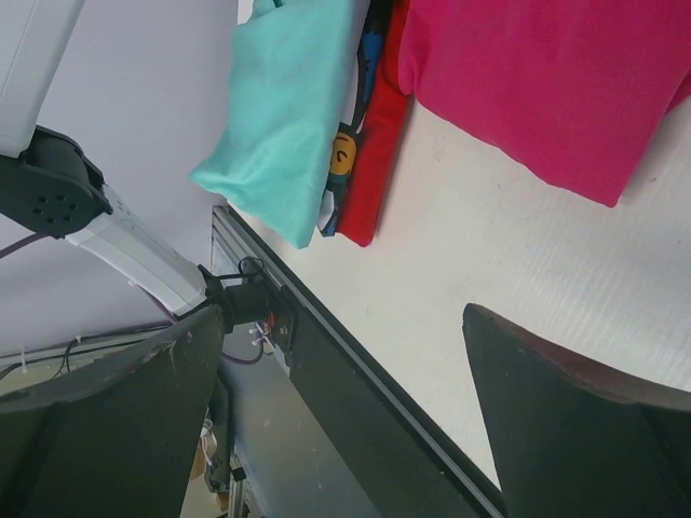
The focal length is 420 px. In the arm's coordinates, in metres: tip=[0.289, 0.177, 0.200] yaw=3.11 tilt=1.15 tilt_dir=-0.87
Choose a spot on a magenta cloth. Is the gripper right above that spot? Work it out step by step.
Magenta cloth: at (569, 85)
Where the gripper would land: (604, 268)
Offset right in the picture: about -0.007 m
Offset up in the picture: about 0.102 m
Picture right, in the arm's axes = (cos(yaw), sin(yaw)) = (cos(3.11), sin(3.11)) = (-1.000, 0.032)
Picture up, in the arm's axes = (-sin(yaw), cos(yaw)) = (-0.032, -1.000)
Move = offset right * picture right + offset up * picture up = -0.007 * (-1.000, 0.032) + 0.102 * (-0.032, -1.000) = (0.004, -0.102) m
Target = tip + move = (0.289, 0.177) + (0.004, -0.102) = (0.293, 0.075) m
Length of the move = sqrt(0.004^2 + (-0.102)^2) = 0.102 m
Lined up (within 0.02 m)? 0.102 >= 0.02, so no
